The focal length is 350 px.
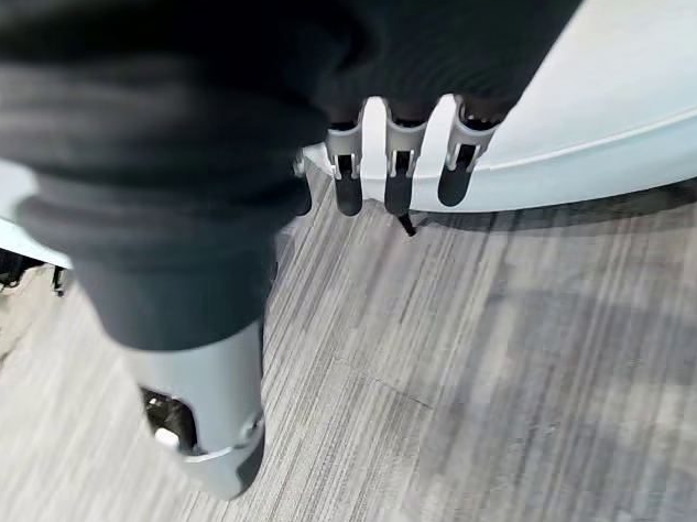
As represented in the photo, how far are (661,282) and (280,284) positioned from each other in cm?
85.5

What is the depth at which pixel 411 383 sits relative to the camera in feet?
2.243

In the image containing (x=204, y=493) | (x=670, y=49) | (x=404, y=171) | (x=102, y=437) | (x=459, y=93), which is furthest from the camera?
(x=102, y=437)

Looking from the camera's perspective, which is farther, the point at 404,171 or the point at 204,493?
the point at 204,493

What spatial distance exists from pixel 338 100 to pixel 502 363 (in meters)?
0.646

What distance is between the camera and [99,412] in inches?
53.93

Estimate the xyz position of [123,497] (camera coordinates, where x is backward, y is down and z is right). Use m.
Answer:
(-1.044, 0.760, -0.722)

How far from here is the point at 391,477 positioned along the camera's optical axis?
0.625 meters

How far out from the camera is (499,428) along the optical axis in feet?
1.857

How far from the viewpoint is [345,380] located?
771mm

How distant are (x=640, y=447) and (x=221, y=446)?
61.2cm

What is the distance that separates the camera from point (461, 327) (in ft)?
2.225

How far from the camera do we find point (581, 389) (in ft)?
1.741

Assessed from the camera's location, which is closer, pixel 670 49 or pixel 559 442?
pixel 670 49

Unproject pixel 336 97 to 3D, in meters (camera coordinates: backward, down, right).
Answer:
(-0.056, -0.026, -0.002)

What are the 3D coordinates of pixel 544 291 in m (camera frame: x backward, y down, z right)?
(-0.626, 0.054, 0.345)

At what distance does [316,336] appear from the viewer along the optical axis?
0.879 meters

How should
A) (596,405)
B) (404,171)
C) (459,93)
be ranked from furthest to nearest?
1. (596,405)
2. (404,171)
3. (459,93)

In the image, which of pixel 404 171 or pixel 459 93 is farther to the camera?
pixel 404 171

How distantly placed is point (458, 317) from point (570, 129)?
39.1 cm

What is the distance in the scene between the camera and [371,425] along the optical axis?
69.0 centimetres

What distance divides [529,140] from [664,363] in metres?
0.371

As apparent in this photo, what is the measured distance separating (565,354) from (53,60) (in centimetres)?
67.2
